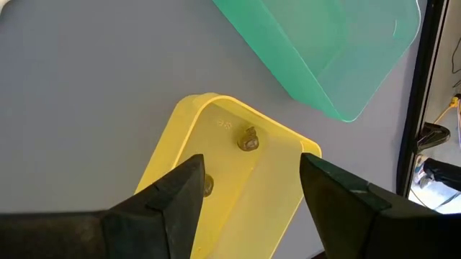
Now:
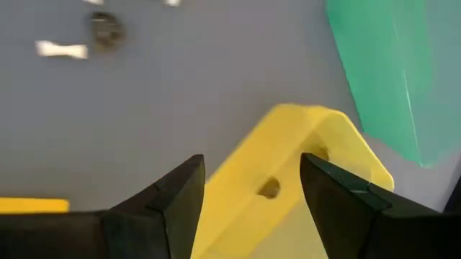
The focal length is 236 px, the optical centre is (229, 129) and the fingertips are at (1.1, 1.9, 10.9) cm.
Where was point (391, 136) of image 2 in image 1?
[310, 99]
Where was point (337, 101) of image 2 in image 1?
[247, 76]
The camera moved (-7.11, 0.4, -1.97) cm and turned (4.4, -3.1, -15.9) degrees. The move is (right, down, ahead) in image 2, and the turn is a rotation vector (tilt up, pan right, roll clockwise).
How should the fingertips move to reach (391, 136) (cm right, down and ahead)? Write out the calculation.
In image 1: (310, 99)
Lens distortion: small
Without the rotation = (310, 99) rotated by (-4.4, 3.1, 15.9) degrees = (327, 142)
Shift in x = 327 - 391 = -64 px
Pixels from centre = 327 - 229 = 98 px
Depth = (focal length * move right - pixels from centre * move ahead) / shift = (236 * (-7.11) - 98 * (-1.97)) / (-64) = (-1677.96 - (-193.06)) / (-64) = -1484.9 / (-64) = 23.2 cm
Right of the camera ~ 16.1 cm
Down from the camera ~ 0.6 cm
From the fingertips = (right, down, depth) - fingertips = (16.1, 0.6, 23.2) - (1.1, 1.9, 10.9) = (15.0, -1.3, 12.3) cm
Would the fingertips close on that exact spot? no
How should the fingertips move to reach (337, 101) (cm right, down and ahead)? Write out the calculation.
In image 1: (247, 76)
Lens distortion: small
Without the rotation = (247, 76) rotated by (-4.4, 3.1, 15.9) degrees = (271, 103)
Shift in x = 271 - 337 = -66 px
Pixels from centre = 271 - 229 = 42 px
Depth = (focal length * move right - pixels from centre * move ahead) / shift = (236 * (-7.11) - 42 * (-1.97)) / (-66) = (-1677.96 - (-82.74)) / (-66) = -1595.22 / (-66) = 24.2 cm
Right of the camera = (x - centre x) * depth / focal length = (337 - 229) * 24.2 / 236 = 11.1 cm
Down from the camera = (y - centre y) * depth / focal length = (101 - 129) * 24.2 / 236 = -2.9 cm
From the fingertips = (right, down, depth) - fingertips = (11.1, -2.9, 24.2) - (1.1, 1.9, 10.9) = (10.0, -4.8, 13.3) cm
Would the fingertips close on that exact spot? no
